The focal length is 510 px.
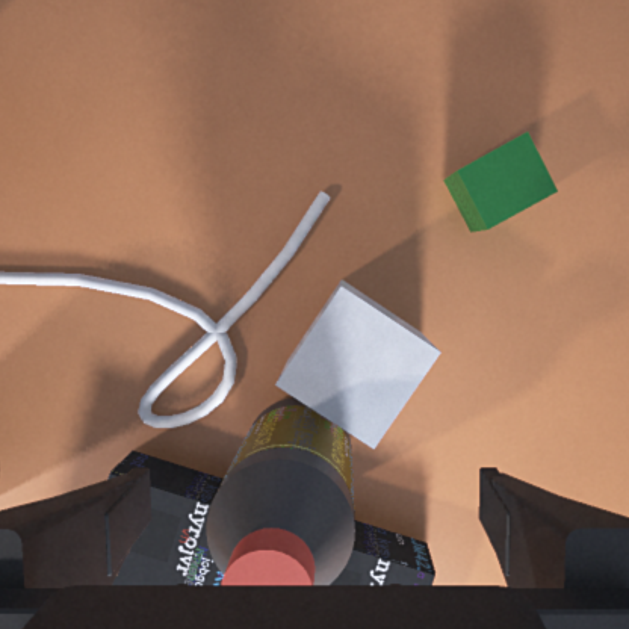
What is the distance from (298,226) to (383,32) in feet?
0.36

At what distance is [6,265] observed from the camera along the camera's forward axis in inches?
11.25

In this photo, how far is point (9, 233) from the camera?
0.28m

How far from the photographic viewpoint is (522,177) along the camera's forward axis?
23.2 centimetres

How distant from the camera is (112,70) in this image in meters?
0.27

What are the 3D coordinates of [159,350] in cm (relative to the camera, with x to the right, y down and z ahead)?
(-8.5, 1.9, 28.7)

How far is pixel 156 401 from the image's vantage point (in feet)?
0.95

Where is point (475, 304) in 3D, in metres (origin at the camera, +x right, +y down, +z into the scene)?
(0.088, -0.006, 0.274)

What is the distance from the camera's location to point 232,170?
27.2cm

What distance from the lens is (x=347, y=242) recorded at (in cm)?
27.4

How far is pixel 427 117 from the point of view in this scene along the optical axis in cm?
26.3

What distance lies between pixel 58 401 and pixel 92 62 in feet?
0.60

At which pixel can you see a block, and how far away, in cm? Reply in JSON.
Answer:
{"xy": [357, 365], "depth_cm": 22.7}

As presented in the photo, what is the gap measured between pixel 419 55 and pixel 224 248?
14.5cm

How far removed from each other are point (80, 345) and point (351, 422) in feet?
0.52

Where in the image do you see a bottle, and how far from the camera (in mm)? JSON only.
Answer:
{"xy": [285, 502], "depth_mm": 189}
